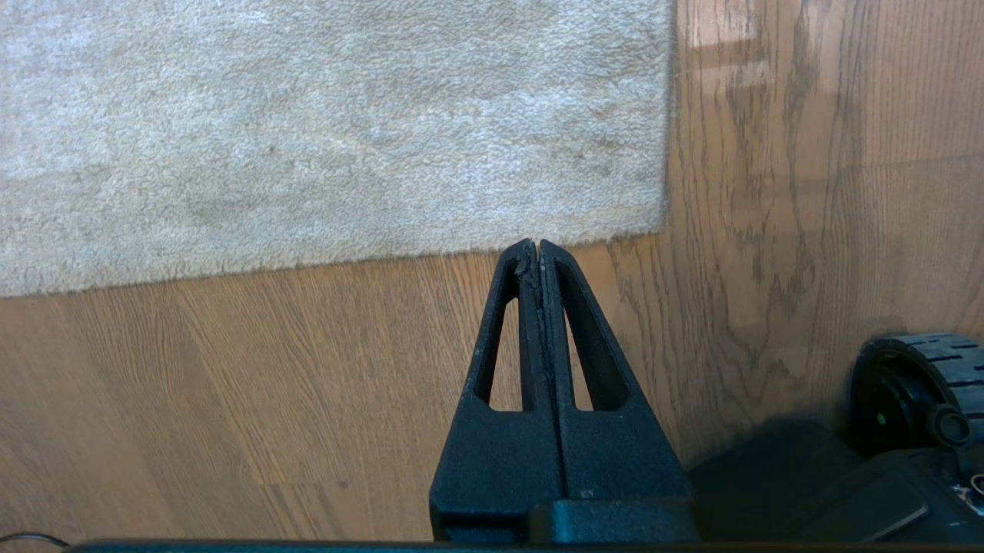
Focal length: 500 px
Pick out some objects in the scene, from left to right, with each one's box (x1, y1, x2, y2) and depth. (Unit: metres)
- beige rug: [0, 0, 674, 296], 0.445 m
- black rubber wheel: [847, 333, 984, 455], 0.431 m

